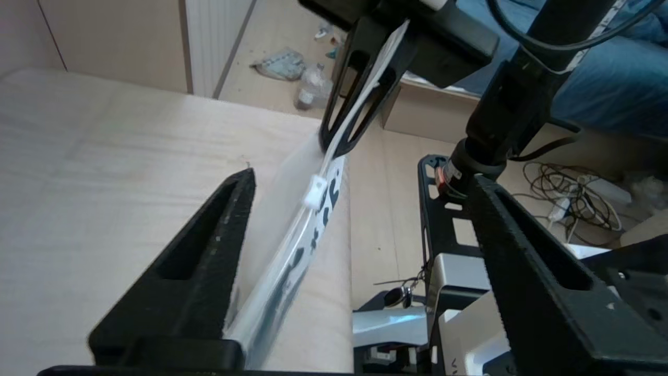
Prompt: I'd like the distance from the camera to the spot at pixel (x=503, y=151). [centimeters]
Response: 51.3 centimeters

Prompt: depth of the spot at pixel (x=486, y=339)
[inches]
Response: 13.4 inches

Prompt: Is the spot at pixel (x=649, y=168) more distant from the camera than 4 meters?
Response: No

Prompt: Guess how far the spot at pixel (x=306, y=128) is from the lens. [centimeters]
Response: 38.7 centimeters

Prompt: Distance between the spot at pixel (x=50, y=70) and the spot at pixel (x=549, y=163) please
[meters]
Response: 1.993 meters

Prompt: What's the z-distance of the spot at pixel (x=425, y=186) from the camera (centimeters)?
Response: 59.3 centimeters

